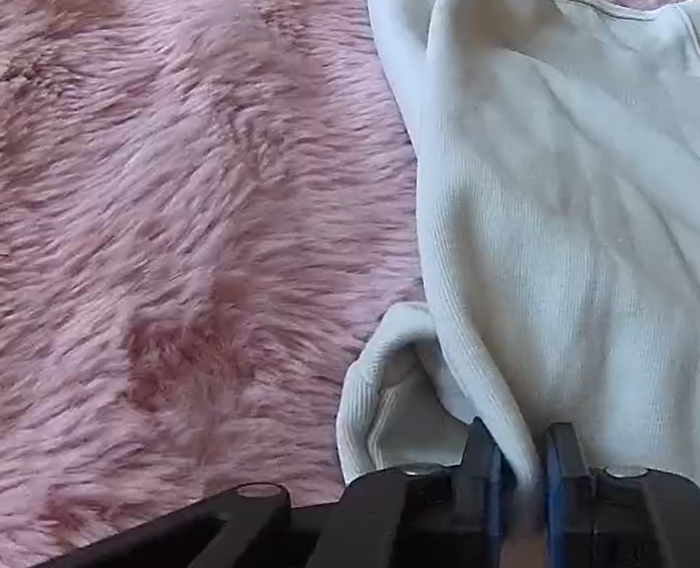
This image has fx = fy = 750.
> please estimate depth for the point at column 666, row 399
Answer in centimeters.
Roughly 15.5 cm
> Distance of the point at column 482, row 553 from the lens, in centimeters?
Roughly 9.9 cm
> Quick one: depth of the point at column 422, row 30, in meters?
Roughly 0.253 m
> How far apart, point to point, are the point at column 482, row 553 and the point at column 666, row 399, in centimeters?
Roughly 7.7 cm
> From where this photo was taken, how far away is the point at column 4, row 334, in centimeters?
Roughly 14.5 cm
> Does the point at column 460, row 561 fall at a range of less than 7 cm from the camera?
No
